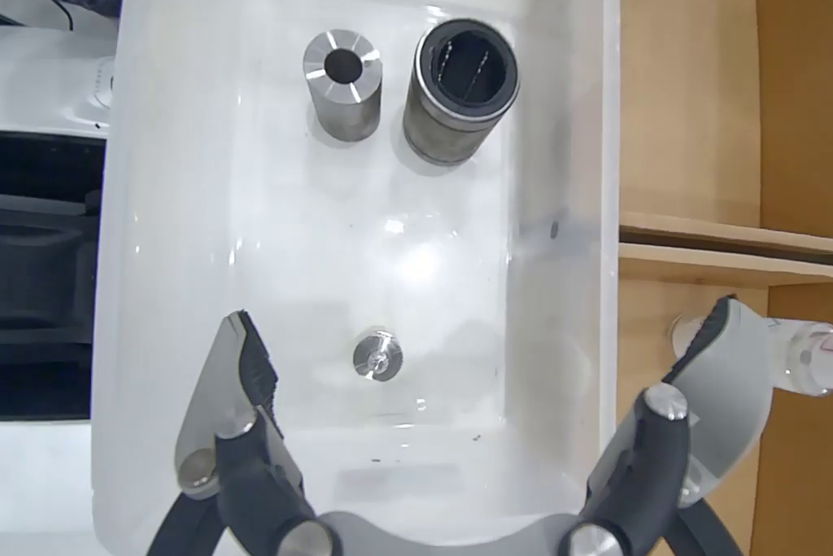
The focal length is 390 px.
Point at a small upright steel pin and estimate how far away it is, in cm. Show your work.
Position in the image: (376, 356)
Opposite edges: (355, 345), (402, 366)
Size in the image = √((402 - 355)² + (366 - 345)²) = 51 px
Physical size ≈ 2.6 cm
Distance = focal length × physical size / size in the image = 390 × 2.6 / 51 = 19.9 cm
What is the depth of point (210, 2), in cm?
20.4
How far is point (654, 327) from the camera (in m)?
0.28
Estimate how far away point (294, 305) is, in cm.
23.1
